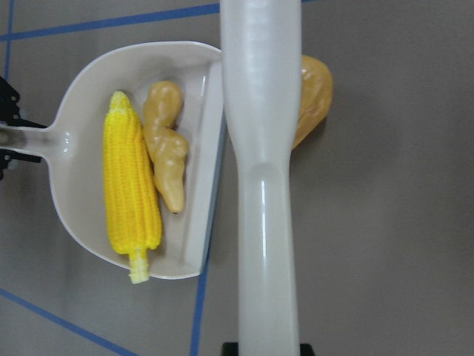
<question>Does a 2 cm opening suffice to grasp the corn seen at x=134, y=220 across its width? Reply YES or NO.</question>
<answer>NO</answer>
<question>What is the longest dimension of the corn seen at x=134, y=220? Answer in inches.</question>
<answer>close to 8.2 in</answer>
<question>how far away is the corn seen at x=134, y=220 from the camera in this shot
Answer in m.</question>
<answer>I'd estimate 0.331 m.</answer>
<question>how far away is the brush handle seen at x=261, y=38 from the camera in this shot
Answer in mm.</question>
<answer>Depth: 134 mm.</answer>
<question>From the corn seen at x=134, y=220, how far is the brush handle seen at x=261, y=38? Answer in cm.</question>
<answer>About 24.5 cm.</answer>
